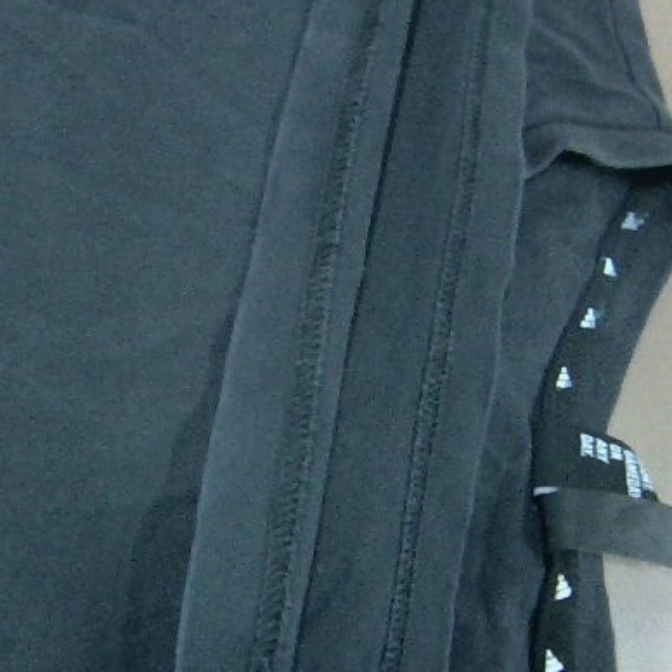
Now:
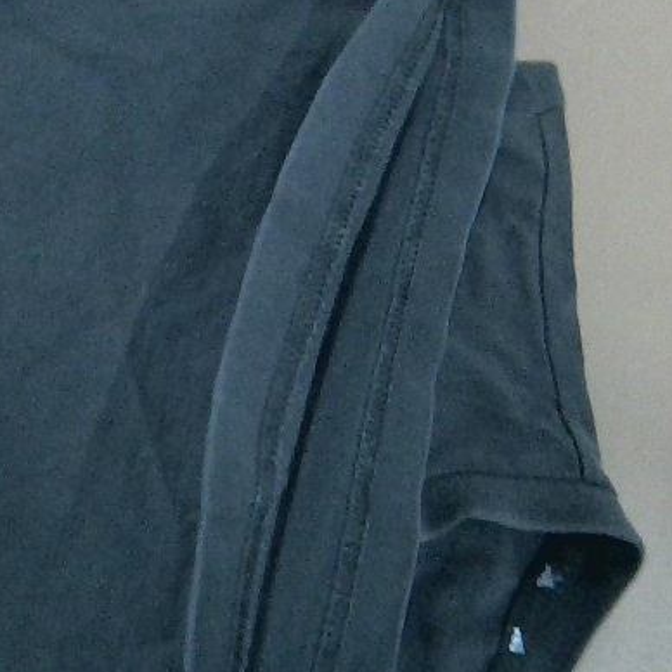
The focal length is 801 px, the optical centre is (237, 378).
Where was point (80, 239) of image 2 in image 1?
out of view
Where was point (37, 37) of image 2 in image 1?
out of view
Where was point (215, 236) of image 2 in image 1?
out of view
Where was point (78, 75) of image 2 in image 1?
out of view
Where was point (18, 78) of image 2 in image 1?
out of view
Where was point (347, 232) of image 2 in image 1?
out of view
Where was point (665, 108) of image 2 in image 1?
out of view
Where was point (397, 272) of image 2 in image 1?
out of view
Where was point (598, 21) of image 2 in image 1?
out of view
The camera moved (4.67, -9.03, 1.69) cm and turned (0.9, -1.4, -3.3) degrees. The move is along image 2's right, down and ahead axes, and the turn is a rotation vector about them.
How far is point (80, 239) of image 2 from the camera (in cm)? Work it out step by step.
Match in image 1: out of view, so can't triangulate
Depth ≈ 23.3 cm
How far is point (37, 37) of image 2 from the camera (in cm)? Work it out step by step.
Match in image 1: out of view, so can't triangulate
Depth ≈ 24.8 cm
